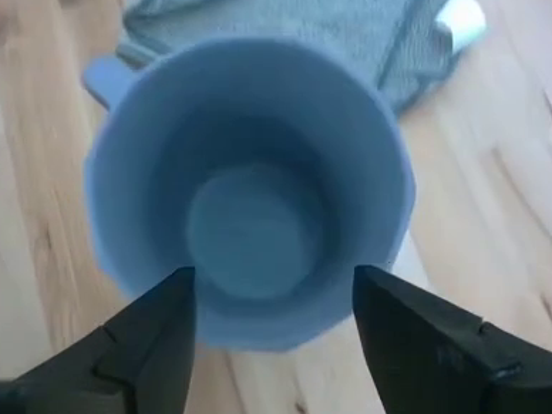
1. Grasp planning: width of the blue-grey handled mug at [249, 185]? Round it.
The breadth of the blue-grey handled mug at [249, 185] is about 3 inches.
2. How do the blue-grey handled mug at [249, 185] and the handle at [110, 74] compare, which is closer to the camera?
Between the blue-grey handled mug at [249, 185] and the handle at [110, 74], the one closer to the camera is the handle.
